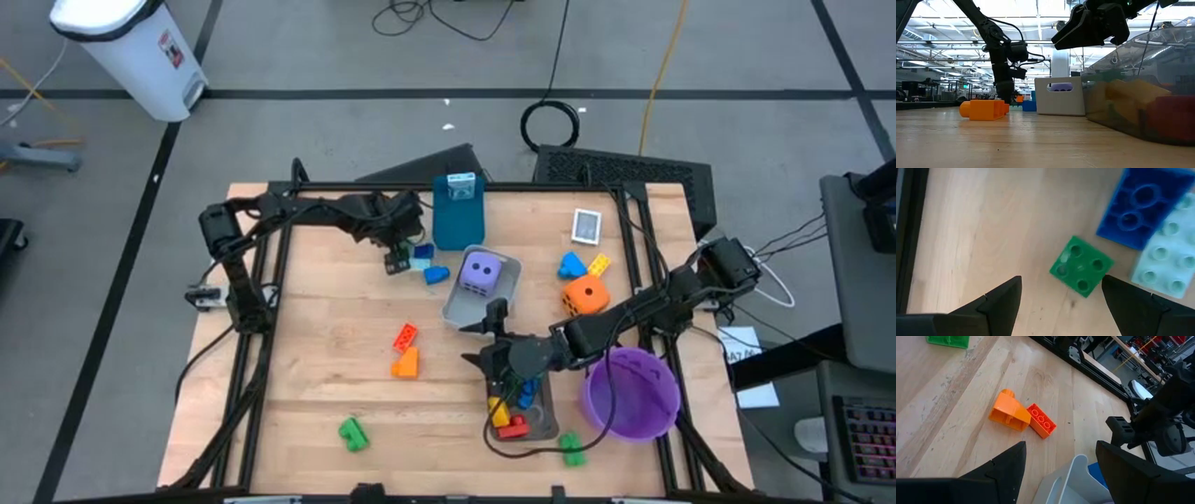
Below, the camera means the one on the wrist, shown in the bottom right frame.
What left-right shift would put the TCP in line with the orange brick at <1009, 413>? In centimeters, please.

left: 6.8 cm

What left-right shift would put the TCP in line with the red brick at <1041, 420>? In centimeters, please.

left: 2.0 cm

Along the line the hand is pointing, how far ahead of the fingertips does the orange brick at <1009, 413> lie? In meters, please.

about 0.129 m

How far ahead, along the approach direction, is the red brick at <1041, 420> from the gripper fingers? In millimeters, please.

about 172 mm

